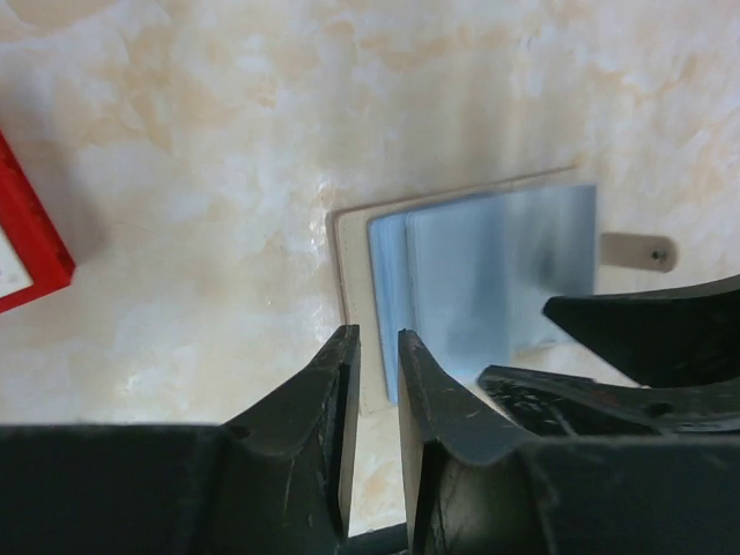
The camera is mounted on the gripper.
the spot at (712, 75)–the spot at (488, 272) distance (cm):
22.4
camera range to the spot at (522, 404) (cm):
21.2
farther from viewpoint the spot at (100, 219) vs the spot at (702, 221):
spot at (702, 221)
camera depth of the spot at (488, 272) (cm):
26.3
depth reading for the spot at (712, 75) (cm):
32.9
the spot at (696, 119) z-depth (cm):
33.0
